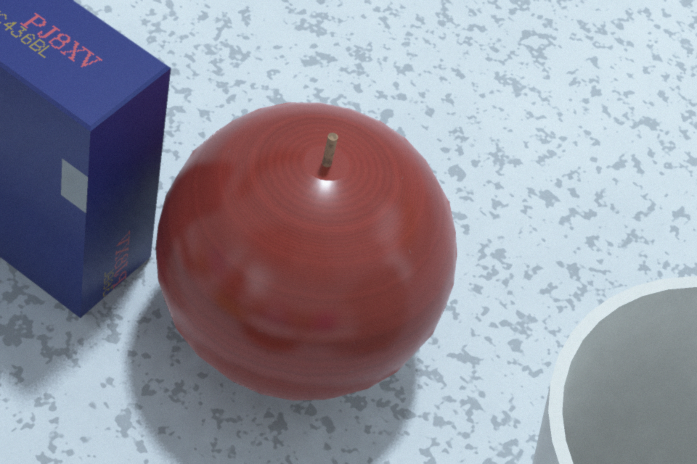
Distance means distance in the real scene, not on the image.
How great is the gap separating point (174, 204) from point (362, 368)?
0.06m

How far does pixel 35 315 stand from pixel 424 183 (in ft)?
0.38

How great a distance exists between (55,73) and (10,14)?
0.02m

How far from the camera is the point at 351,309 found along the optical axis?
0.41 metres

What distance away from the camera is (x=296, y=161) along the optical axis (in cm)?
41.1

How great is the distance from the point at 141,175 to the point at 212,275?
0.144 ft

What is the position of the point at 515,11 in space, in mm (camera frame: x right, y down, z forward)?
(57, -75, 563)

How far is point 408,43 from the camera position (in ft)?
1.79

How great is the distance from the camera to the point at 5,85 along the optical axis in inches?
16.11

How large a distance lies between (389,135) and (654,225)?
0.401 ft

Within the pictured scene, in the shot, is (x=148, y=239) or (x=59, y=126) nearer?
(x=59, y=126)

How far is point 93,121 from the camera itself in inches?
15.68

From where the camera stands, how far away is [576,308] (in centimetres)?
49.0

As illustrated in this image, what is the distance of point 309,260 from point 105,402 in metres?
0.08

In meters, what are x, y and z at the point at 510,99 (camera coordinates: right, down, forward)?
(0.052, -0.043, 0.538)

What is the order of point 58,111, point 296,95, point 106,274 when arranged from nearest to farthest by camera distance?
point 58,111, point 106,274, point 296,95

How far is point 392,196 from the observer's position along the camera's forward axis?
0.41 m

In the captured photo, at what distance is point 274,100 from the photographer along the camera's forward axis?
1.710 feet

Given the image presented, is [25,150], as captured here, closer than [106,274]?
Yes

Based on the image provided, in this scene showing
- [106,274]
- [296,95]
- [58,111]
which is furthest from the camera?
[296,95]

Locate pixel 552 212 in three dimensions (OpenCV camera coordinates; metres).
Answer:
(0.063, -0.006, 0.511)

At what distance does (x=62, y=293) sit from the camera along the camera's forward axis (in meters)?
0.46
